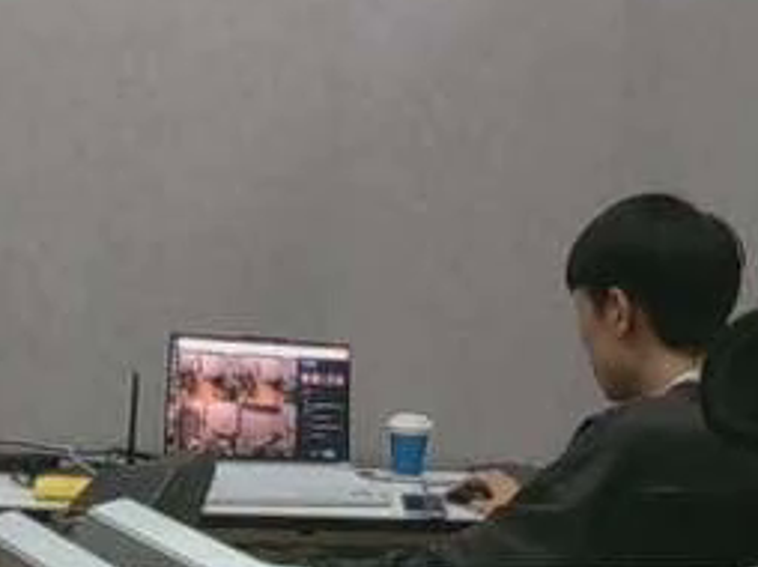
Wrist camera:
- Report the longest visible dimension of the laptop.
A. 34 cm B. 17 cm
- A.
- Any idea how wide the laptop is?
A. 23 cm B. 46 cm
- A.
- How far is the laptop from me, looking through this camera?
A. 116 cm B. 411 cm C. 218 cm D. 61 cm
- C.
